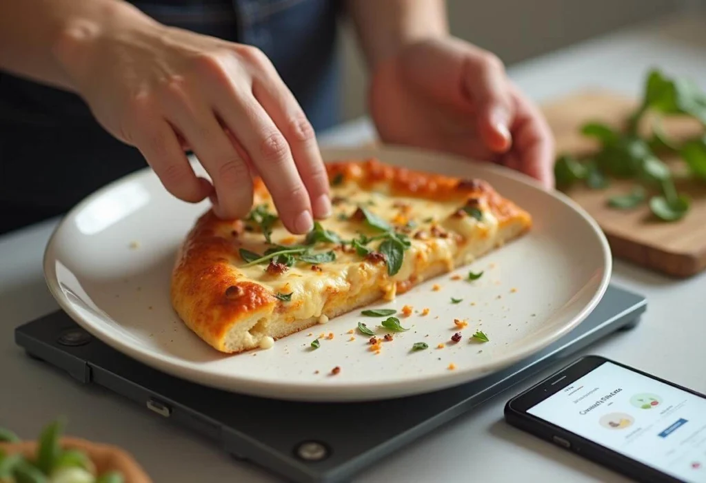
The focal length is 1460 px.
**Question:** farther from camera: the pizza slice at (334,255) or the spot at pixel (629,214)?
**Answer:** the spot at pixel (629,214)

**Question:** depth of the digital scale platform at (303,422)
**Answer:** 62.4 centimetres

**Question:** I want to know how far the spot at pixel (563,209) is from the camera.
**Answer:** 79.7 centimetres

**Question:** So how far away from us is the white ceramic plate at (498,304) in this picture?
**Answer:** 71.0 centimetres

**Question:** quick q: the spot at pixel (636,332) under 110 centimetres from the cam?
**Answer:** yes

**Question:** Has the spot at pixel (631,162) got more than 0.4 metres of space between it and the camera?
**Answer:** yes

